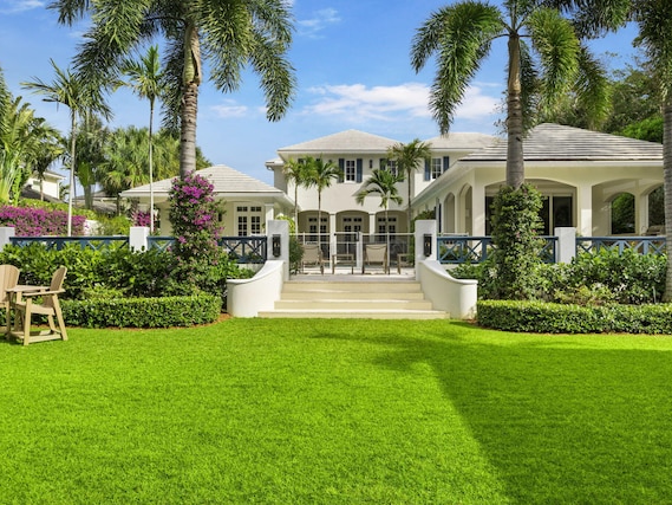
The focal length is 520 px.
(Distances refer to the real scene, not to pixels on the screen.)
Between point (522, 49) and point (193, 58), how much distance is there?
328 inches

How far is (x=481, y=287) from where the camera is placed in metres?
12.4

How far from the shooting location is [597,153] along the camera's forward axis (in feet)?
56.5

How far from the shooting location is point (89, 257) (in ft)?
37.5

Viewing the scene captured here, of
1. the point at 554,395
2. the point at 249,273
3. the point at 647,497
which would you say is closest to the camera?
the point at 647,497

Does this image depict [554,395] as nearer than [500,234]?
Yes

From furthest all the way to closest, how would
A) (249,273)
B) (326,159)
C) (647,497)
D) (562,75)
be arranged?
(326,159) → (249,273) → (562,75) → (647,497)

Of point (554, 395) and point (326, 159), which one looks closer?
point (554, 395)

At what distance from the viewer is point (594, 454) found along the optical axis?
4.00 meters

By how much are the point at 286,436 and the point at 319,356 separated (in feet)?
10.4

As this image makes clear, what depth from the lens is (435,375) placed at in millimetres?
6489

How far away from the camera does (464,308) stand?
11313 millimetres

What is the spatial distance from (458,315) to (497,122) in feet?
78.6

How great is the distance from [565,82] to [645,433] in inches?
323

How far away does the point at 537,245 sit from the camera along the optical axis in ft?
36.2

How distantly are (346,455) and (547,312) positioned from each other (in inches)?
280

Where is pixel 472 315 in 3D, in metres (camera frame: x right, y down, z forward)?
(3.00, 1.37, 11.34)

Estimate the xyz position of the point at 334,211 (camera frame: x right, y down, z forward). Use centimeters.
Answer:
(-6, -251, 3175)

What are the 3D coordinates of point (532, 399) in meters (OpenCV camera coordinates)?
(2.07, 1.54, 5.46)

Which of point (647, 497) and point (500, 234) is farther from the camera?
point (500, 234)

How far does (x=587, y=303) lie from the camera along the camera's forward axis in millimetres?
10756

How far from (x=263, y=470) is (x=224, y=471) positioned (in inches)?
10.8

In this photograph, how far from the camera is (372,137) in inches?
1286
